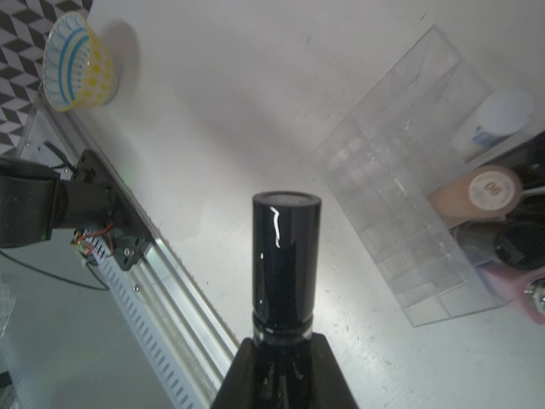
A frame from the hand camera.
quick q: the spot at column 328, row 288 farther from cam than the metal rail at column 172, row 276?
no
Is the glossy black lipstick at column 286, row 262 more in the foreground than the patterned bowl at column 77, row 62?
yes
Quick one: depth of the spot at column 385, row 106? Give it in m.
0.213 meters
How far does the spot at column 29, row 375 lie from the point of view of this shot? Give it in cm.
42.8 centimeters
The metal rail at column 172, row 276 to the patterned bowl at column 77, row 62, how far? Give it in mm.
334 millimeters
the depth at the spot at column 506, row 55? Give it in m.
0.182 meters
